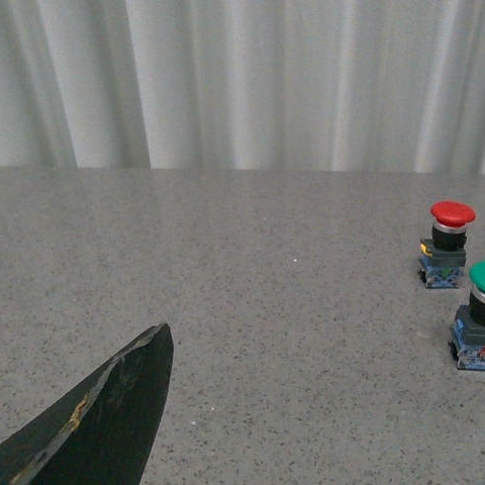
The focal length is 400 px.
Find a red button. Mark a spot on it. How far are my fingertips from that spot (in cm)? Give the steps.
Where the fingertips would meet: pixel (335, 321), depth: about 10.2 cm
Red button: pixel (453, 214), depth: about 34.6 cm
Forward = object depth - fingertip depth = 34.6 - 10.2 = 24.4 cm
Right of the fingertips: about 12.6 cm
Down from the fingertips: about -4.8 cm
Total distance = sqrt(forward^2 + right^2 + down^2) = sqrt(24.4^2 + 12.6^2 + (-4.8)^2) = 27.9 cm
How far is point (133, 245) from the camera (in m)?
0.448
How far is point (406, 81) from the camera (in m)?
0.615
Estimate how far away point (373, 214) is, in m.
0.523
